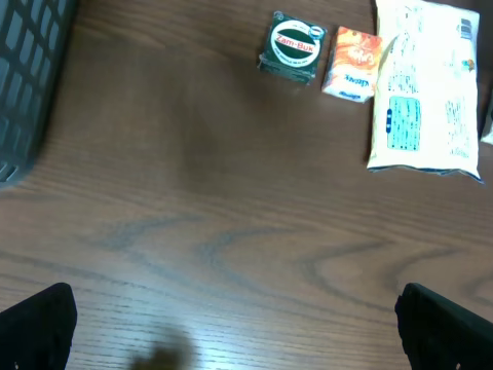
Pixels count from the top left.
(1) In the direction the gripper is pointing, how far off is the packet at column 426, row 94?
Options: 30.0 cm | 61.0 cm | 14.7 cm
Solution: 30.0 cm
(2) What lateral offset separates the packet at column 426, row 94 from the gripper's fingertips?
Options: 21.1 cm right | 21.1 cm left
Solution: 21.1 cm right
